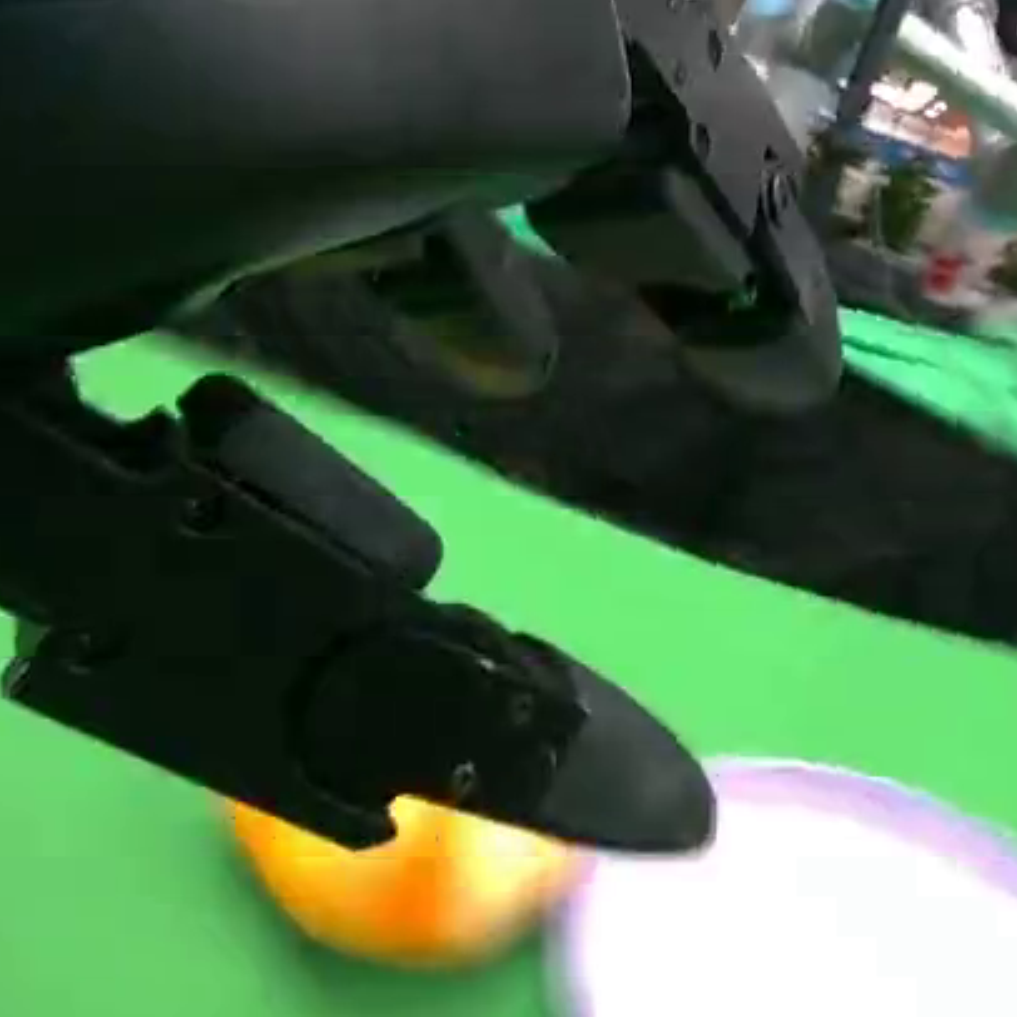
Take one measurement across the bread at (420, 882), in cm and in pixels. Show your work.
Actual size ≈ 8.5 cm
Endpoints: (261, 882), (569, 882)
Size in the image = 569 - 261 = 308 px
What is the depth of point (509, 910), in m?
0.257
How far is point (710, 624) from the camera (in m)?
0.483
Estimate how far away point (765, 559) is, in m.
0.863
